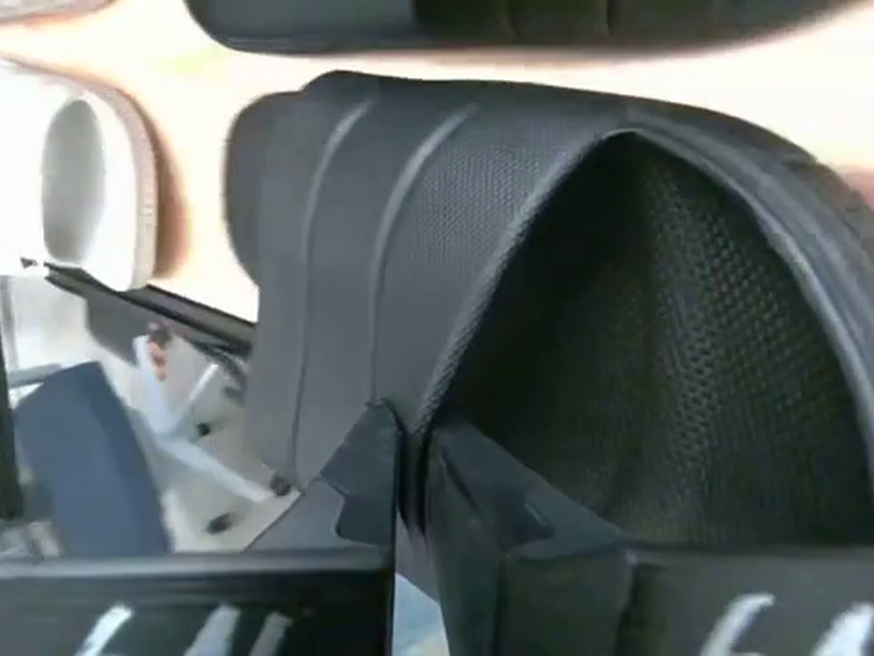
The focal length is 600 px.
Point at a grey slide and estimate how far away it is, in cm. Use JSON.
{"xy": [68, 166], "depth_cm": 31.3}
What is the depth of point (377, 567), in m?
0.04
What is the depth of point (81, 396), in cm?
139.1
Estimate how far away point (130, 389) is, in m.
2.07
